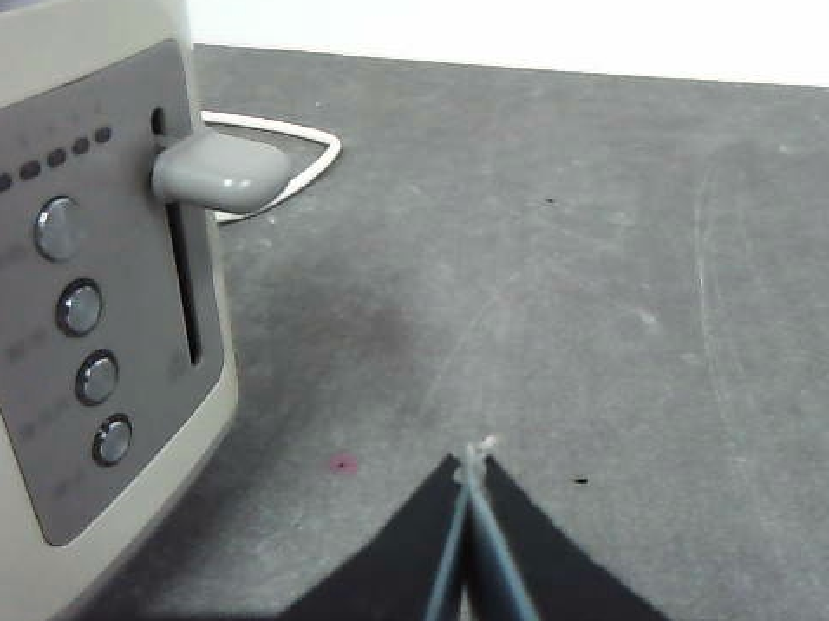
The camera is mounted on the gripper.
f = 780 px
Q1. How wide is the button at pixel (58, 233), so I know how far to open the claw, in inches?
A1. 0.4 in

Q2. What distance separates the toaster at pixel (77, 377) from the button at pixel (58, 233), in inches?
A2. 1.4 in

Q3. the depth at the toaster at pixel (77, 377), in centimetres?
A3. 18.6 cm

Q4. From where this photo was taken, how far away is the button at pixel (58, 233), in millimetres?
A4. 171 mm

